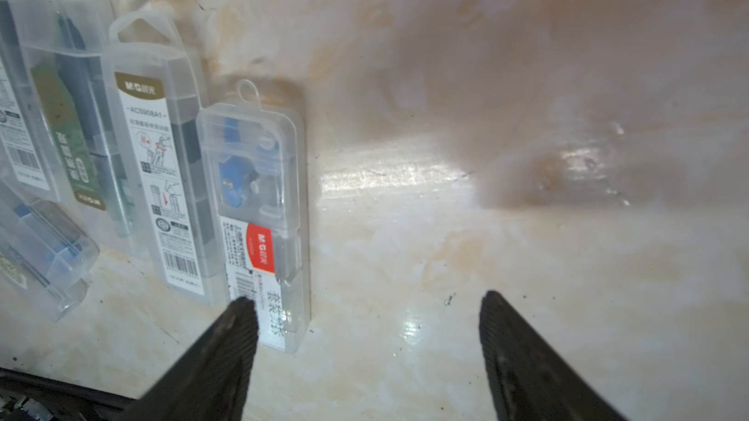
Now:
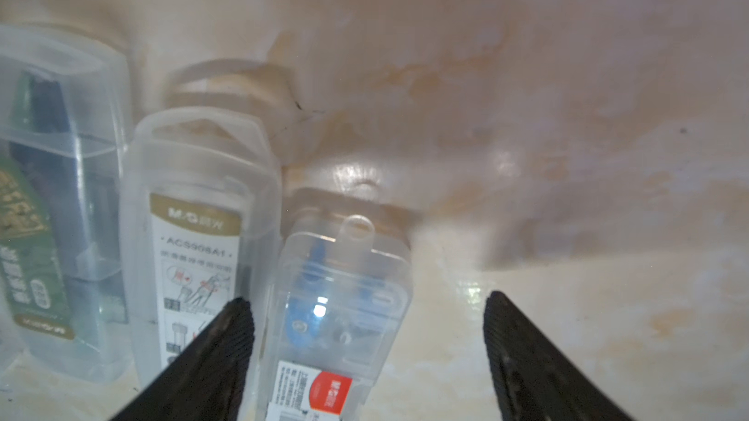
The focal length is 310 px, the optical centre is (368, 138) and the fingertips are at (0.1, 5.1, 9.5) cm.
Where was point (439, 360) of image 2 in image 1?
[363, 237]
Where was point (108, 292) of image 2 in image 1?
[117, 167]
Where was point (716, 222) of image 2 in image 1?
[539, 37]
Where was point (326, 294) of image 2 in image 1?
[229, 144]
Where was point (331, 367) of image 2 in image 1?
[255, 219]
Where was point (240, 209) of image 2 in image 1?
[160, 76]
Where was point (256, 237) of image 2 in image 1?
[174, 98]
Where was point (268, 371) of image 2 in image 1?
[217, 232]
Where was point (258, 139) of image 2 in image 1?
[166, 26]
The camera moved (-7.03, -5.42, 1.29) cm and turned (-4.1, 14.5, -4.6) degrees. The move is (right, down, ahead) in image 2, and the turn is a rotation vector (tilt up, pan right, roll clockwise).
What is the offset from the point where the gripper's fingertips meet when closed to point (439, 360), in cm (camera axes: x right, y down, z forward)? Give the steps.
Same point in image 1: (363, 237)
Lens distortion: small
Corrected for the turn = (363, 237) rotated by (4.1, -14.5, 4.6) degrees = (276, 212)
Disparity in x = 276 - 439 = -163 px
Pixels from centre = 276 - 368 = -92 px
Depth = (focal length * move right - pixels from centre * move ahead) / disparity = (310 * (-7.03) - (-92) * 1.29) / (-163) = (-2179.3 - (-118.68)) / (-163) = -2060.62 / (-163) = 12.6 cm
Right of the camera: about 2.9 cm
Down from the camera: about 8.4 cm
Offset = (right, down, depth) - fingertips = (2.9, 8.4, 12.6) - (0.1, 5.1, 9.5) = (2.8, 3.3, 3.1) cm
Between the fingers? no
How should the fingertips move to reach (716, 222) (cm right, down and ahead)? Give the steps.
Same point in image 1: (539, 37)
Lens distortion: small
Corrected for the turn = (539, 37) rotated by (4.1, -14.5, 4.6) degrees = (458, 33)
Disparity in x = 458 - 716 = -258 px
Pixels from centre = 458 - 368 = 90 px
Depth = (focal length * move right - pixels from centre * move ahead) / disparity = (310 * (-7.03) - 90 * 1.29) / (-258) = (-2179.3 - 116.1) / (-258) = -2295.4 / (-258) = 8.9 cm
Right of the camera = (x - centre x) * depth / focal length = (716 - 368) * 8.9 / 310 = 10.0 cm
Down from the camera = (y - centre y) * depth / focal length = (222 - 138) * 8.9 / 310 = 2.4 cm
Offset = (right, down, depth) - fingertips = (10.0, 2.4, 8.9) - (0.1, 5.1, 9.5) = (9.9, -2.7, -0.6) cm
Between the fingers? no
